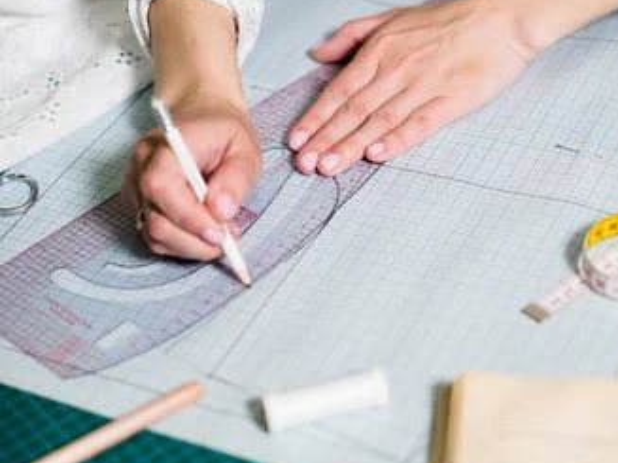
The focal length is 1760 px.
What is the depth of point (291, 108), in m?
1.19
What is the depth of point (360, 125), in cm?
114.7
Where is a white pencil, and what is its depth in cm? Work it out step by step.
Position in the image: (199, 186)
Edge pixels: (154, 97), (248, 286)
Apparent span = √((248 − 154)² + (286 − 97)²) = 211 px
Real span ≈ 12.3 cm
Depth = focal length × real span / apparent span = 1760 × 12.3 / 211 = 102.6 cm
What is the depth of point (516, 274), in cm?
102.4
